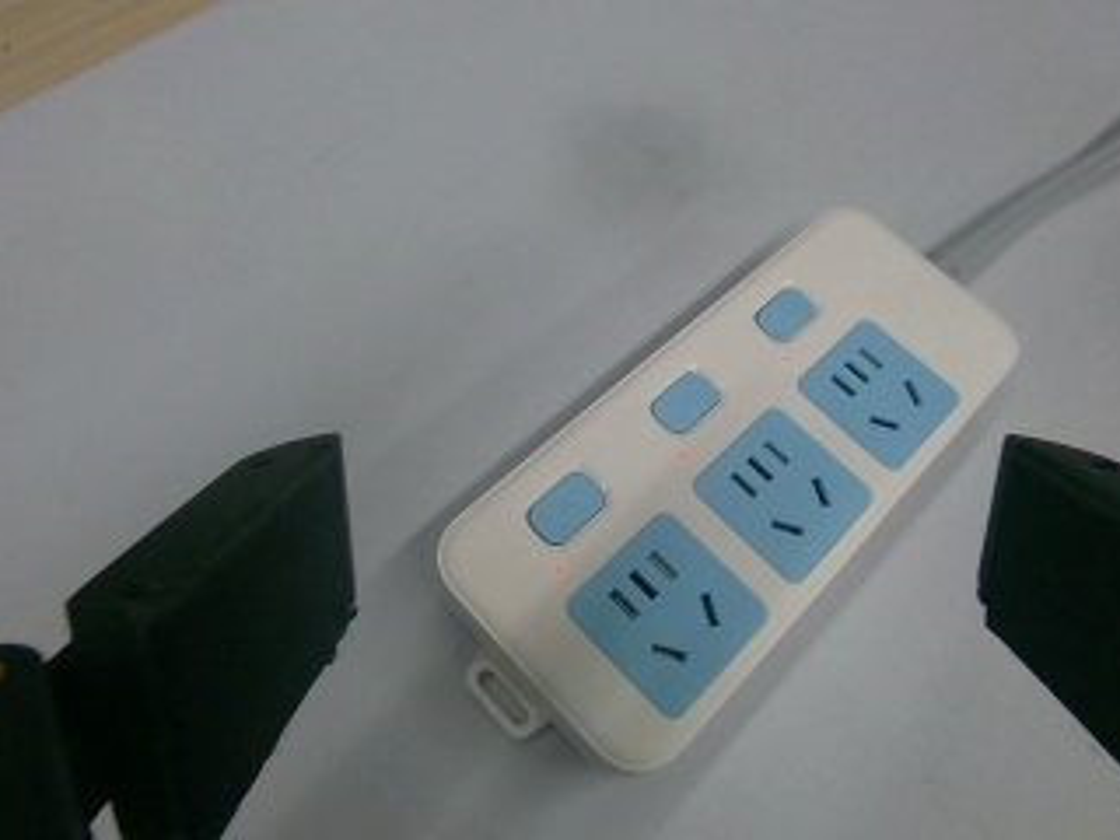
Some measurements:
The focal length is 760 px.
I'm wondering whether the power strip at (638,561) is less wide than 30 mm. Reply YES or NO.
NO
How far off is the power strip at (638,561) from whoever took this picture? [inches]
6.9 in
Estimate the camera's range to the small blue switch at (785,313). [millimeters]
211 mm
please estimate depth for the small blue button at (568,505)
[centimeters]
17.9 cm
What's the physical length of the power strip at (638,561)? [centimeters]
17.6 cm
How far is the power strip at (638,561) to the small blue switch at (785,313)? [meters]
0.084 m
